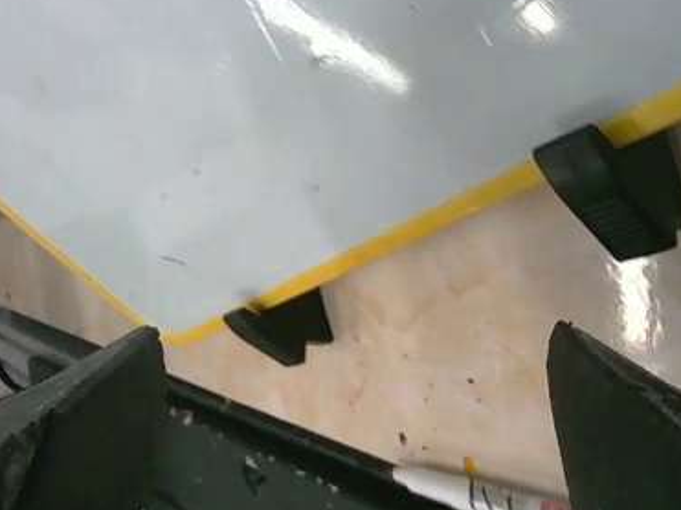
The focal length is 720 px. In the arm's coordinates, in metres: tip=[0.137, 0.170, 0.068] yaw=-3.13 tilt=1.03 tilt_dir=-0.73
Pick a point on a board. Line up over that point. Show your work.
Board: pixel (234, 43)
Going straight down, the gripper lands at: (541, 285)
Error right in the image ≈ -0.042 m
Error up in the image ≈ 0.059 m
Image right, in the arm's axes = (cos(yaw), sin(yaw)) = (cos(-3.13), sin(-3.13)) = (-1.000, -0.012)
Image up, in the arm's axes = (-sin(yaw), cos(yaw)) = (0.012, -1.000)
Move = error right · image right + error up · image up = -0.042 · (-1.000, -0.012) + 0.059 · (0.012, -1.000) = (0.043, -0.058) m
Target = tip + move = (0.137, 0.170) + (0.043, -0.058) = (0.180, 0.112) m
Distance to move = √(0.043² + (-0.058)²) = 0.072 m
Lined up before the move (within 0.02 m)? 0.072 ≥ 0.02, so no
